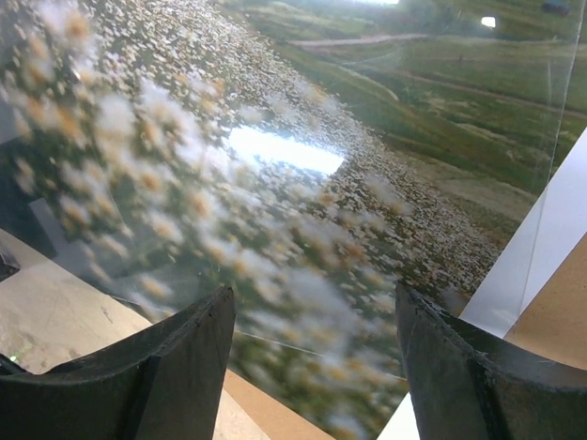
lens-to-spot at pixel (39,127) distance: 206 millimetres
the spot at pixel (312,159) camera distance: 142 millimetres
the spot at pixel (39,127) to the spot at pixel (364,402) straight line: 205 millimetres
